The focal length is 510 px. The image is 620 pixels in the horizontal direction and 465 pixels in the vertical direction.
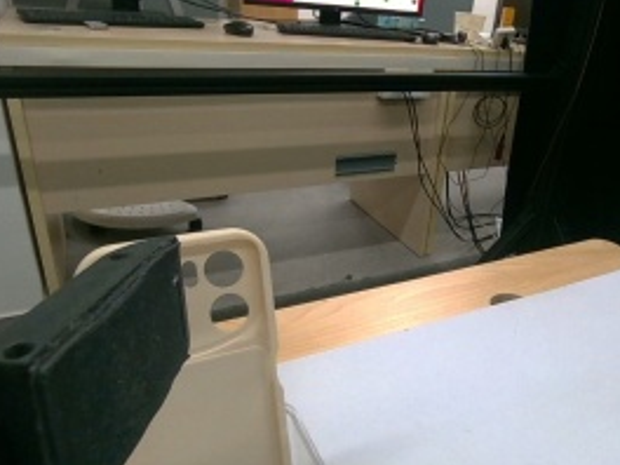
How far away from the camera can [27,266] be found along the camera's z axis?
4.398 feet

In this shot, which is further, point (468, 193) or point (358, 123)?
point (468, 193)

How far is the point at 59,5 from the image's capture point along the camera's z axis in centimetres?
181.1

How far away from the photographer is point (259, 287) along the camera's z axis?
24.9cm

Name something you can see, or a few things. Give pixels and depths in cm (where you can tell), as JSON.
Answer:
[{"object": "phone case", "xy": [231, 400], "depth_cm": 25.2}, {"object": "desk", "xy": [226, 95]}]

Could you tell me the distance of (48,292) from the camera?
1.41m

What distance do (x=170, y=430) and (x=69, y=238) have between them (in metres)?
1.81

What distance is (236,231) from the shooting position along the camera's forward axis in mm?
238

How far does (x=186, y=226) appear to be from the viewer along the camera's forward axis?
1.96 m

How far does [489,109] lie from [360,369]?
5.012ft

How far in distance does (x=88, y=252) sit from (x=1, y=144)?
65.3cm

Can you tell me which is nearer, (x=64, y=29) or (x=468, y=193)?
(x=64, y=29)

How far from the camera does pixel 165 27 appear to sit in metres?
1.44

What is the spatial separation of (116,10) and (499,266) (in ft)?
4.93

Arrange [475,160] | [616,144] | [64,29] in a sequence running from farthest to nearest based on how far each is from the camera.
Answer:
1. [475,160]
2. [616,144]
3. [64,29]

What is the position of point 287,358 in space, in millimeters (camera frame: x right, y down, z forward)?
(-17, 106, 440)

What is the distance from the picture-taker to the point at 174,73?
1.00 m

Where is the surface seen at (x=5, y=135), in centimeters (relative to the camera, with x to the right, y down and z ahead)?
(-66.2, -21.6, 120.0)
